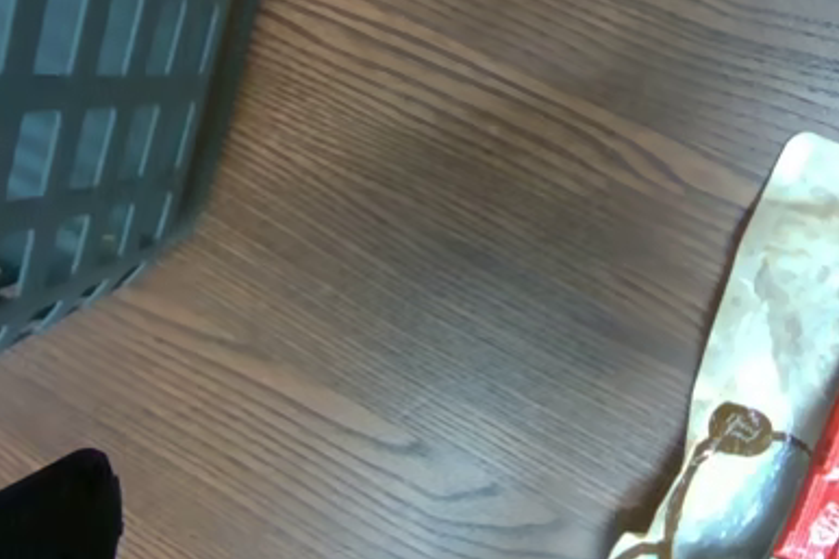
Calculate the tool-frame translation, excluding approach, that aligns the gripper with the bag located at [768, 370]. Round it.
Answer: 4 inches right, then 3 inches down.
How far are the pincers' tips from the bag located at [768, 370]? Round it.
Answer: Approximately 8 inches.
